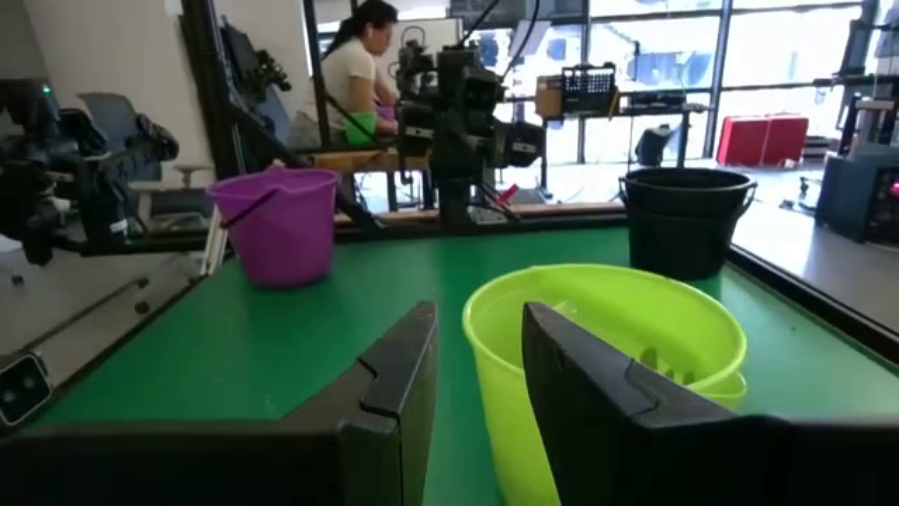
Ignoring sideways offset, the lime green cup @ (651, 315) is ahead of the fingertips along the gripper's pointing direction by 17 cm.
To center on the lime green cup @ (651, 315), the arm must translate right.
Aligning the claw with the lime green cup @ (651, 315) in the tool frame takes 12 cm to the right and 9 cm down.
